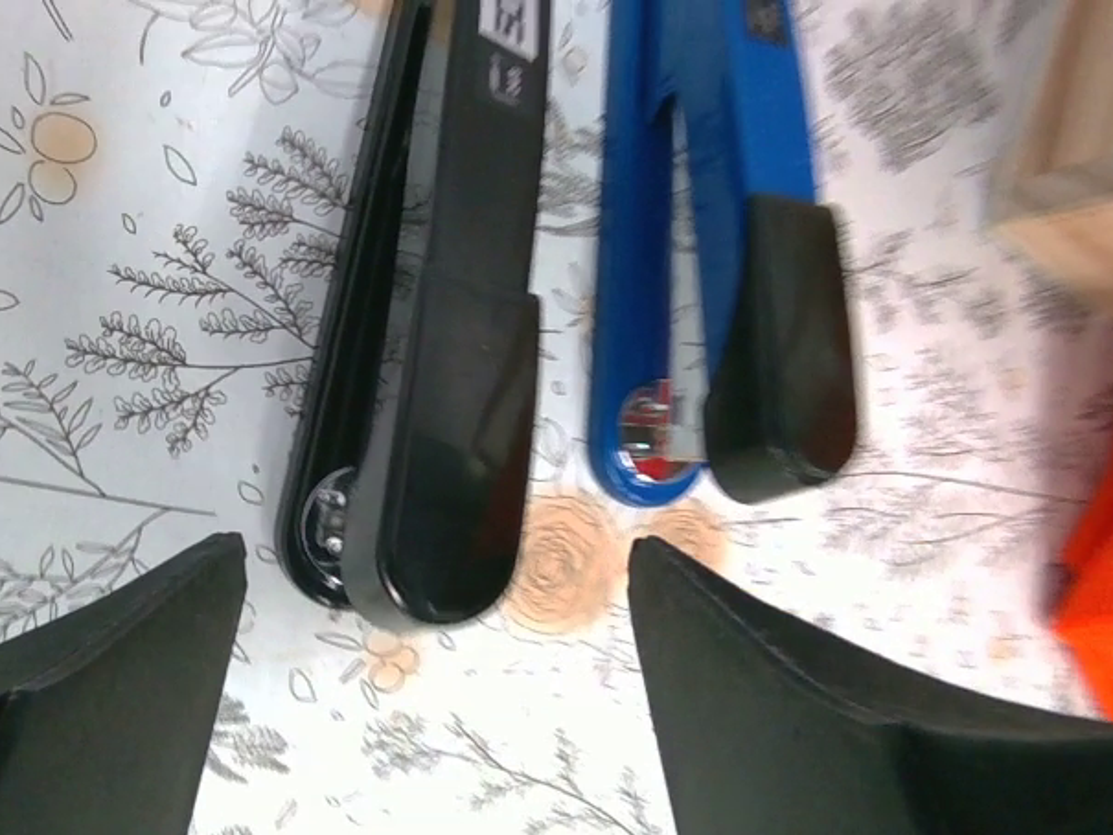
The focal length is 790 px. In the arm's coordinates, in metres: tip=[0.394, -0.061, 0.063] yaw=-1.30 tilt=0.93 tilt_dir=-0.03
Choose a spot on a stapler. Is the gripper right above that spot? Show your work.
Stapler: at (403, 491)
Going straight down, the gripper lands at: (437, 548)
Error right in the picture ≈ -0.010 m
Error up in the picture ≈ 0.011 m
Picture right, in the arm's axes = (cos(yaw), sin(yaw)) = (cos(-1.30), sin(-1.30)) = (0.267, -0.964)
Picture up, in the arm's axes = (-sin(yaw), cos(yaw)) = (0.964, 0.267)
Move = error right × picture right + error up × picture up = -0.010 × (0.267, -0.964) + 0.011 × (0.964, 0.267) = (0.008, 0.013) m
Goal = tip + move = (0.394, -0.061) + (0.008, 0.013) = (0.402, -0.048) m
Length of the move = √(0.008² + 0.013²) = 0.015 m
Lined up (within 0.02 m)? 0.015 < 0.02, so yes
